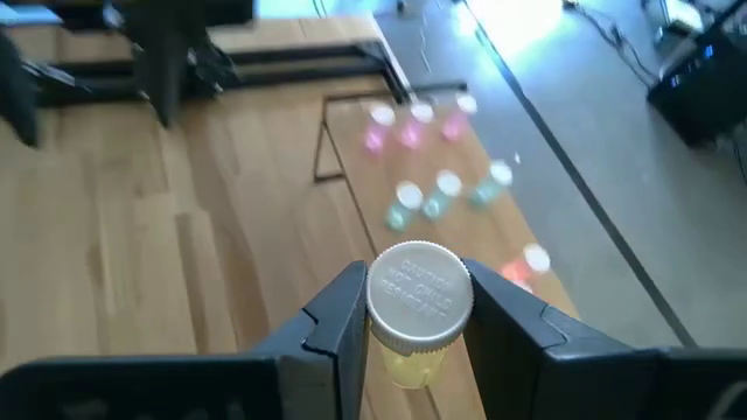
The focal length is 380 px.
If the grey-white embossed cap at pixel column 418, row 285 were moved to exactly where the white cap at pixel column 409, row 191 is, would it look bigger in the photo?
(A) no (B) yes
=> (A) no
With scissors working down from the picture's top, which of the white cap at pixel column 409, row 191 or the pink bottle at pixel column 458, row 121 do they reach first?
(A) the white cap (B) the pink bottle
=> (B) the pink bottle
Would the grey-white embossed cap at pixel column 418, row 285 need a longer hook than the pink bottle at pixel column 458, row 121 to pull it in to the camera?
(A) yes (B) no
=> (B) no
